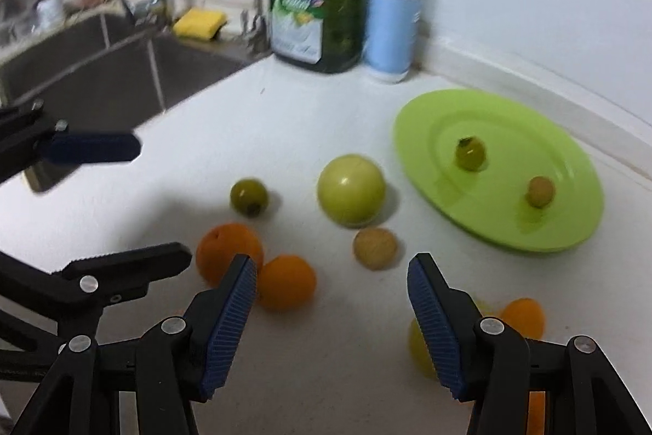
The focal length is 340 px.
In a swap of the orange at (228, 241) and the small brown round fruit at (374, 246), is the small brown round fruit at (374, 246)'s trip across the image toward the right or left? Left.
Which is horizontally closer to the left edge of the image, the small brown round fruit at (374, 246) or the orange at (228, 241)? The orange.
